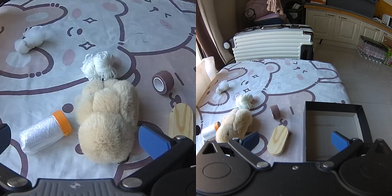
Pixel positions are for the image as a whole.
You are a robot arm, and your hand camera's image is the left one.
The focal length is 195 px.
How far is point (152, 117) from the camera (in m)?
0.341
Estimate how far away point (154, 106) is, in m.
0.354
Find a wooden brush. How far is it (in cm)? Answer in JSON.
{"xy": [180, 121], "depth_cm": 31.0}
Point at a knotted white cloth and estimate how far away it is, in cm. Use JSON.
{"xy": [29, 40], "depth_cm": 43.0}
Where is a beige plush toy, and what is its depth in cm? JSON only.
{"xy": [107, 119], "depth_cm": 26.2}
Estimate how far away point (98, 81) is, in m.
0.345
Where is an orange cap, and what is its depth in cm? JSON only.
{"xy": [62, 123], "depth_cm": 30.4}
